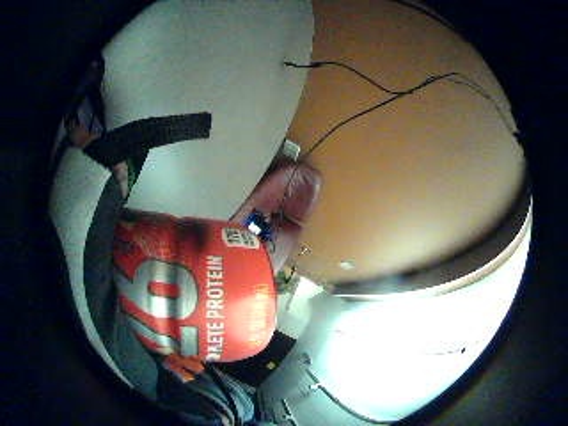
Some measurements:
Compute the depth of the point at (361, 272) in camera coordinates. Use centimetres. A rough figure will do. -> 146 cm
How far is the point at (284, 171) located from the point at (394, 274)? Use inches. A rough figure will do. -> 64 in
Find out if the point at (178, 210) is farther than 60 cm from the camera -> no
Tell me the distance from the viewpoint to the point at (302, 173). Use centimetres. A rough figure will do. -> 80 cm
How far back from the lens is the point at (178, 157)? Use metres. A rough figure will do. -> 0.19 m
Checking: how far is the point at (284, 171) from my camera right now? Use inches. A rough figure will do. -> 30 in
